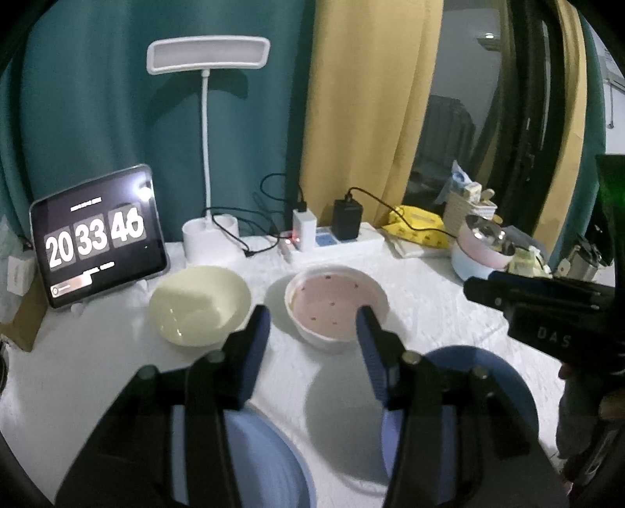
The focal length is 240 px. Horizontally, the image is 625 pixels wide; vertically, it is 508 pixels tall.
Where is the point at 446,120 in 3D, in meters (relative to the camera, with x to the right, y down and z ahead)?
(0.571, -0.555, 0.780)

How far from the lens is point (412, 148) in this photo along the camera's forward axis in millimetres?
399

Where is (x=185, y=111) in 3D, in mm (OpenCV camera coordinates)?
(-182, -205, 270)

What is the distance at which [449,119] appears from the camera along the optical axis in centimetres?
78.4

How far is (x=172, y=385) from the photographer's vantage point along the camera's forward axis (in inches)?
2.58

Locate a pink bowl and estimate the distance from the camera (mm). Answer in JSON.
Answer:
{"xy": [336, 305], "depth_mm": 325}

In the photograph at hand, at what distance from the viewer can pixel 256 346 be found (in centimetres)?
9.2

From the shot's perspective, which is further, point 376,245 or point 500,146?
point 500,146

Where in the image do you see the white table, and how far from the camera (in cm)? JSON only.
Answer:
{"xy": [430, 313], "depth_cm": 32.7}

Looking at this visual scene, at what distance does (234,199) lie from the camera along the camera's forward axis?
15.45 inches

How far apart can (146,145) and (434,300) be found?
1.763 ft

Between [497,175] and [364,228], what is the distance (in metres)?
0.966

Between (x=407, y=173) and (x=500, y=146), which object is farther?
(x=500, y=146)

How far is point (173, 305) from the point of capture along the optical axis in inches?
9.99

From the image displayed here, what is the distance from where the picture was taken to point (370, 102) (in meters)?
0.320

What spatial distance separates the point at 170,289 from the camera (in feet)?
0.822

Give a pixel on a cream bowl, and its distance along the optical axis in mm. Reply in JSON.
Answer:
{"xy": [199, 305], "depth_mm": 287}

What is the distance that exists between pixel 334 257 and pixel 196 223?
24.3 centimetres

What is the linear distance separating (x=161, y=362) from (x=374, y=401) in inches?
9.73

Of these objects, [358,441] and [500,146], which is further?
[500,146]
